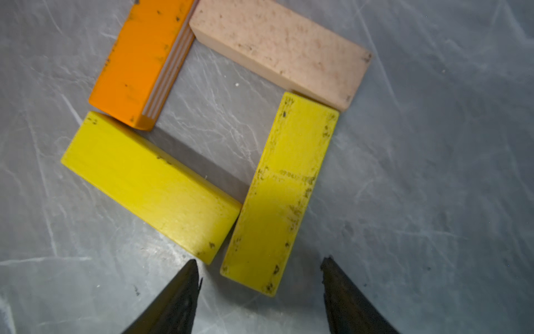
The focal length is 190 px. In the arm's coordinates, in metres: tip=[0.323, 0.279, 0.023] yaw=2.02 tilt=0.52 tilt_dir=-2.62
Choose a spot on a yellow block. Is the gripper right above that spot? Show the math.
Yellow block: at (169, 196)
Going straight down, the gripper lands at: (262, 270)
Error right in the image: about -0.046 m
Error up in the image: about 0.034 m
Image right, in the arm's axes = (cos(yaw), sin(yaw)) = (cos(2.02), sin(2.02)) = (-0.434, 0.901)
Image up, in the arm's axes = (-sin(yaw), cos(yaw)) = (-0.901, -0.434)
Move = error right * image right + error up * image up = -0.046 * (-0.434, 0.901) + 0.034 * (-0.901, -0.434) = (-0.011, -0.056) m
Goal = tip + move = (0.323, 0.279) + (-0.011, -0.056) = (0.312, 0.223) m
Length of the move = sqrt((-0.011)^2 + (-0.056)^2) = 0.057 m
Lined up (within 0.02 m)? 0.057 >= 0.02, so no
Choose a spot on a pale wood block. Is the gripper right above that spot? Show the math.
Pale wood block: at (290, 50)
Going straight down, the gripper lands at: (262, 270)
Error right in the image: about 0.013 m
Error up in the image: about 0.101 m
Image right, in the arm's axes = (cos(yaw), sin(yaw)) = (cos(2.02), sin(2.02)) = (-0.434, 0.901)
Image up, in the arm's axes = (-sin(yaw), cos(yaw)) = (-0.901, -0.434)
Move = error right * image right + error up * image up = 0.013 * (-0.434, 0.901) + 0.101 * (-0.901, -0.434) = (-0.097, -0.032) m
Goal = tip + move = (0.323, 0.279) + (-0.097, -0.032) = (0.226, 0.247) m
Length of the move = sqrt((-0.097)^2 + (-0.032)^2) = 0.102 m
Lined up (within 0.02 m)? 0.102 >= 0.02, so no
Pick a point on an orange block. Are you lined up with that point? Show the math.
Orange block: at (154, 39)
Going straight down, the gripper lands at: (262, 270)
Error right in the image: about -0.055 m
Error up in the image: about 0.107 m
Image right, in the arm's axes = (cos(yaw), sin(yaw)) = (cos(2.02), sin(2.02)) = (-0.434, 0.901)
Image up, in the arm's axes = (-sin(yaw), cos(yaw)) = (-0.901, -0.434)
Move = error right * image right + error up * image up = -0.055 * (-0.434, 0.901) + 0.107 * (-0.901, -0.434) = (-0.073, -0.096) m
Goal = tip + move = (0.323, 0.279) + (-0.073, -0.096) = (0.250, 0.183) m
Length of the move = sqrt((-0.073)^2 + (-0.096)^2) = 0.121 m
Lined up (within 0.02 m)? 0.121 >= 0.02, so no
